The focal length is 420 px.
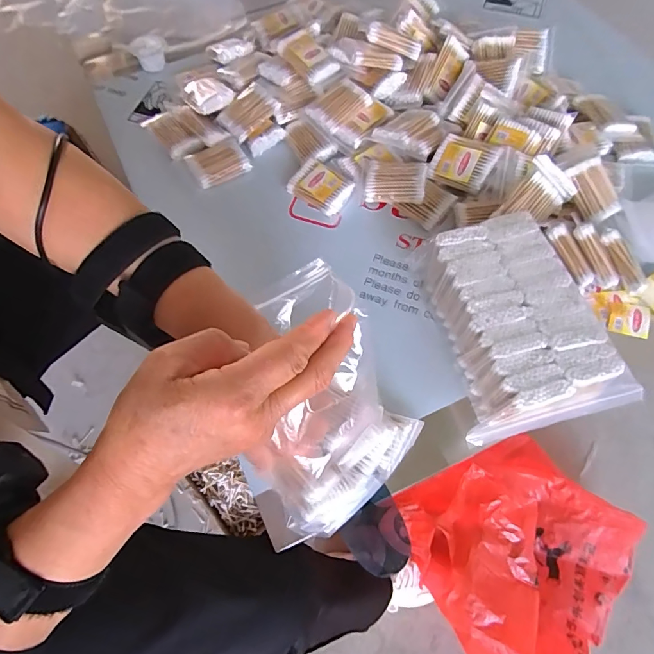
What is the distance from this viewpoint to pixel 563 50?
2.635ft

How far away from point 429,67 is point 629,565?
869mm

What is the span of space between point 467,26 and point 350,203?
0.321m

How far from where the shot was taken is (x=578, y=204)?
1.723 ft

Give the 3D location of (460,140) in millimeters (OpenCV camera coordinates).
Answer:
(168, -228, 561)

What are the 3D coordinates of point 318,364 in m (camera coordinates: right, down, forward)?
(-0.004, 0.023, 0.229)

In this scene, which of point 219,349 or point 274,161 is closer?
point 219,349

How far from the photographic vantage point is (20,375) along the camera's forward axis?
1.501ft

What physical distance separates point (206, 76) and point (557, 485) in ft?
2.908

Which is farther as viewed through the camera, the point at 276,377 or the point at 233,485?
the point at 233,485

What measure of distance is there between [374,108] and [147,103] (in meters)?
0.338

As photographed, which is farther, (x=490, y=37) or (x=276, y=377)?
(x=490, y=37)

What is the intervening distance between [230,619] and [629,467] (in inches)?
37.04

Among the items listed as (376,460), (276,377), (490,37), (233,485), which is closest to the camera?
(276,377)

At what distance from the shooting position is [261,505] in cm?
39.8

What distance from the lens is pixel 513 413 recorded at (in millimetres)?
376

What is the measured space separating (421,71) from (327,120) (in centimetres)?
15.8

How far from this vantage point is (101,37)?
0.734 m

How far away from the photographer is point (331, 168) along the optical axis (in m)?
0.591

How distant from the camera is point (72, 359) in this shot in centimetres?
92.5

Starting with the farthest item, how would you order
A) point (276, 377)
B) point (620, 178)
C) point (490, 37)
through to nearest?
point (490, 37) → point (620, 178) → point (276, 377)

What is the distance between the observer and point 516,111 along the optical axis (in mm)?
561

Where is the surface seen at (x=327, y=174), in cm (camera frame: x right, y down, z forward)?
(0.0, -19.3, 57.8)
